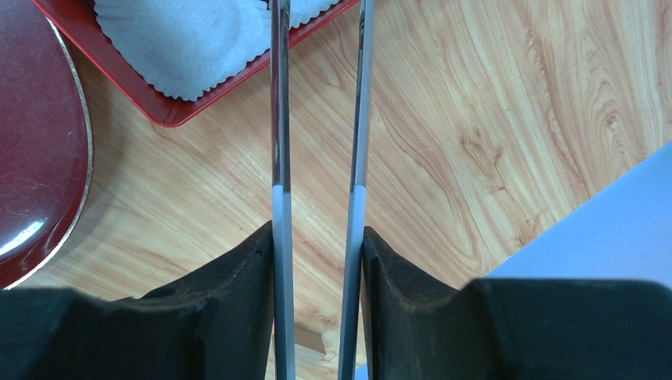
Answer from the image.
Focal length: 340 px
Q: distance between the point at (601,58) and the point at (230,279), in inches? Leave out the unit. 14.0
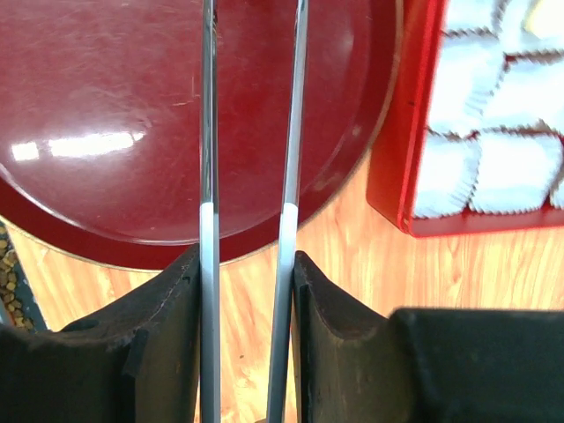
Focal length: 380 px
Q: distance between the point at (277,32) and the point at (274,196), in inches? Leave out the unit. 4.6
